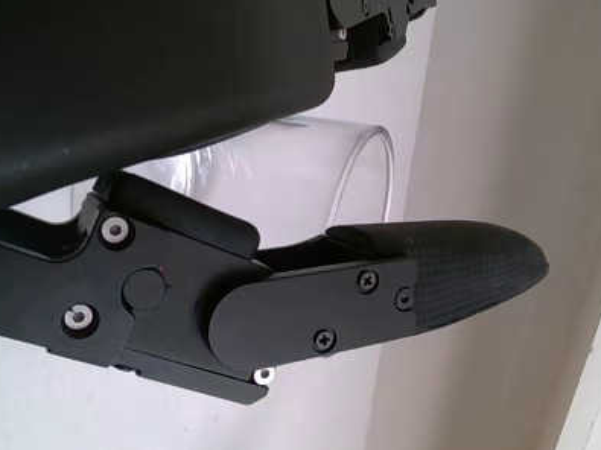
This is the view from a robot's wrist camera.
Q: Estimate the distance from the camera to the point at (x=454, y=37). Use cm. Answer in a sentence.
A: That's 52.0 cm.
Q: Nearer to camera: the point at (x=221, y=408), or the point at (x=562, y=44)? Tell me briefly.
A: Should be the point at (x=221, y=408).
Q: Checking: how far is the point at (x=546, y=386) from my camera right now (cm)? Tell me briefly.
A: Estimated at 57.5 cm.
